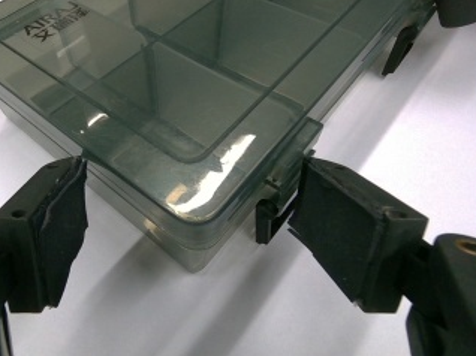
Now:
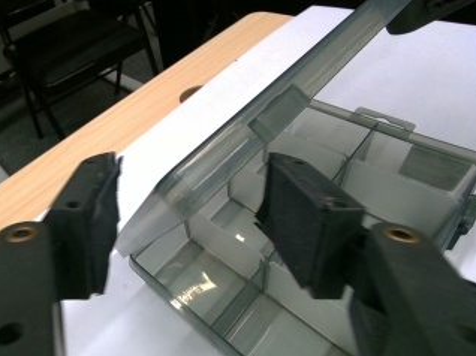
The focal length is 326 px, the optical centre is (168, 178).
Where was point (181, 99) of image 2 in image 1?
out of view
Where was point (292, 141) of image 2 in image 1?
out of view
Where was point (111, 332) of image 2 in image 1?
out of view
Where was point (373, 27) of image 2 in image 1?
moved
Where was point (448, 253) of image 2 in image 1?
[390, 80]
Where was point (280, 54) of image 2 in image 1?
out of view
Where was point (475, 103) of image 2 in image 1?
out of view
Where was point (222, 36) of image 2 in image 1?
out of view
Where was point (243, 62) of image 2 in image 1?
out of view
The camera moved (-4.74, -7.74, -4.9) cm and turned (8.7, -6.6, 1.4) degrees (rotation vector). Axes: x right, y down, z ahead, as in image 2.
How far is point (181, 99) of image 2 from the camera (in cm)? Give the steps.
In image 1: out of view, so can't triangulate
Depth ≈ 41.0 cm
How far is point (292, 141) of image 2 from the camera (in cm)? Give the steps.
In image 1: out of view, so can't triangulate
Depth ≈ 24.3 cm
